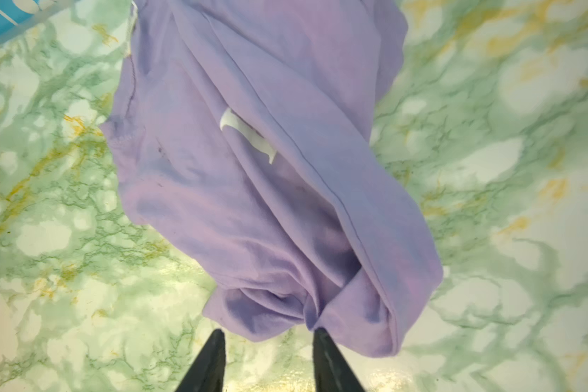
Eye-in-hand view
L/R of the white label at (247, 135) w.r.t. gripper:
Left.
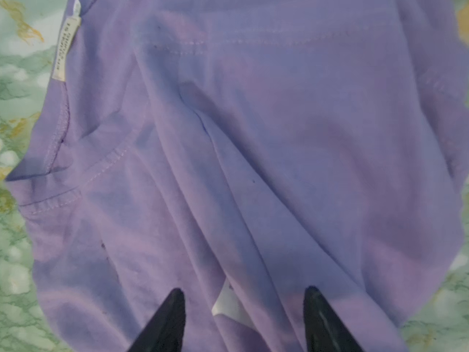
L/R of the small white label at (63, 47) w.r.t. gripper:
Left.
